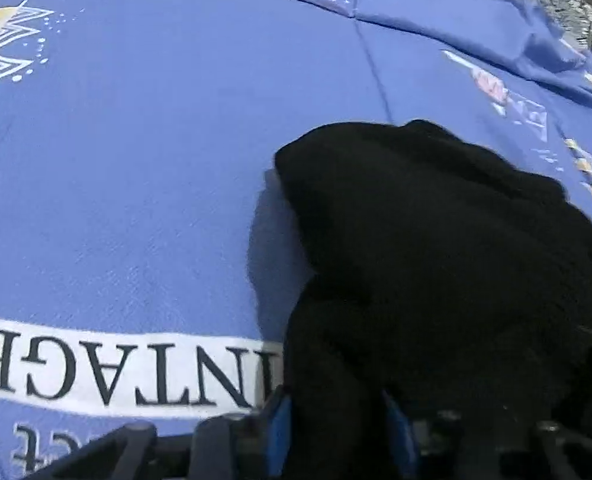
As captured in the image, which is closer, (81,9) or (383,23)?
(81,9)

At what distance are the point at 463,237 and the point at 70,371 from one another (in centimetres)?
16.7

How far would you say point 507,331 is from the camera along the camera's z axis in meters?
0.150

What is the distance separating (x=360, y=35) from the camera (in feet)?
1.368

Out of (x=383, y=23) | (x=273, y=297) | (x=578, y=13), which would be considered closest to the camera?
(x=273, y=297)

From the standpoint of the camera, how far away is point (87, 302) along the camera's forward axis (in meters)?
0.172

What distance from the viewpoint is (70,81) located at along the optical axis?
0.248 meters

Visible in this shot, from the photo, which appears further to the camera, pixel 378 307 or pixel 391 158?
pixel 391 158

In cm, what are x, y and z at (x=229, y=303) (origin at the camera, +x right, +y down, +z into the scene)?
(-3.0, 2.8, 19.3)

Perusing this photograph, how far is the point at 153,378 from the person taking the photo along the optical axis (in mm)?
162

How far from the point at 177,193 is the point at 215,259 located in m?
0.045

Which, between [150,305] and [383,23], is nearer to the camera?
[150,305]

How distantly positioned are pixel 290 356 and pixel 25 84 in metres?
0.239

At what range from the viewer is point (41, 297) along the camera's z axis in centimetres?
16.5

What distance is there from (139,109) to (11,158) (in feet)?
0.276

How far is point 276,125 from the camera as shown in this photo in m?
0.281

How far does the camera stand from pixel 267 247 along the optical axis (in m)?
0.219

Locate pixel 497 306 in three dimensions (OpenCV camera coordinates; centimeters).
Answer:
(7.6, 2.4, 15.4)

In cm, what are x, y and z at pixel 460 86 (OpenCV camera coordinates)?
(16.0, -15.9, 40.4)

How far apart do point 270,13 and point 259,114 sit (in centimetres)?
17.5

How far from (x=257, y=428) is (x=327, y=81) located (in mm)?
295

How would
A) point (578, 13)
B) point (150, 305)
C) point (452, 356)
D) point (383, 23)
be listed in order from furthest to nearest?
point (578, 13) → point (383, 23) → point (150, 305) → point (452, 356)

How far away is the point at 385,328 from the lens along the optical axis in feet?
0.511
